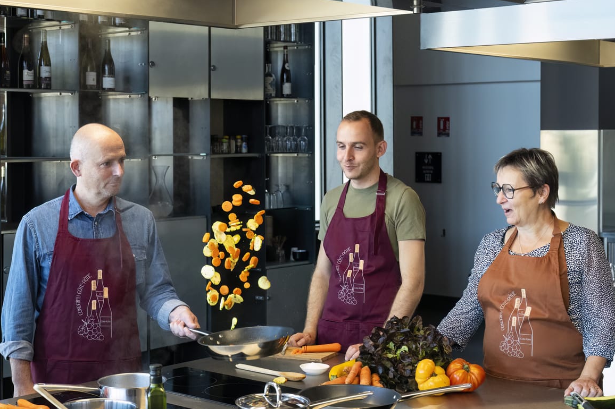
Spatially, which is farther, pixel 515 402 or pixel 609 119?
pixel 609 119

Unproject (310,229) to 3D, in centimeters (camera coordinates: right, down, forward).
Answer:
(2, 19, 728)

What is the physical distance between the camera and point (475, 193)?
10561 mm

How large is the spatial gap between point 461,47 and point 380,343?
0.98 metres

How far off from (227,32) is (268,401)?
460cm

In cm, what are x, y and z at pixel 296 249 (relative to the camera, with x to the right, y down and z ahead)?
(-8, 34, 727)

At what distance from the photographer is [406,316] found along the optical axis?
11.1 feet

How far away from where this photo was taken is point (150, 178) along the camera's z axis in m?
6.05

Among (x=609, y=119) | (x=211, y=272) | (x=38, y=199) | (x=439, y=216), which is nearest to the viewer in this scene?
(x=211, y=272)

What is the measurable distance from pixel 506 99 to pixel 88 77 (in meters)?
6.04

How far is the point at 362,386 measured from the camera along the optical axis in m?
2.59

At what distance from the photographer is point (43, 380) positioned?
131 inches

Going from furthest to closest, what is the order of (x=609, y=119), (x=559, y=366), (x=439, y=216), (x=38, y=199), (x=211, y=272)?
(x=439, y=216)
(x=609, y=119)
(x=38, y=199)
(x=559, y=366)
(x=211, y=272)

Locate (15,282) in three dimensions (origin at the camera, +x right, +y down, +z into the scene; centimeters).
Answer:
(-101, 27, 329)

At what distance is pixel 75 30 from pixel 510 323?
3.32 meters

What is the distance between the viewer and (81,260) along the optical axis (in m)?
3.36

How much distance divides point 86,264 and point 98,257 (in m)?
0.05

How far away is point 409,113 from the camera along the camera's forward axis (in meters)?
11.2

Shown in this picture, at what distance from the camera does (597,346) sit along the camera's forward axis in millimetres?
3012

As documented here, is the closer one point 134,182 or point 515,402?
point 515,402

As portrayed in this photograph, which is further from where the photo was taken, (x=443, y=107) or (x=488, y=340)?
(x=443, y=107)

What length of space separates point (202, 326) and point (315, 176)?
1863 mm

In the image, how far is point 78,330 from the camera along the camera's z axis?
10.9 ft
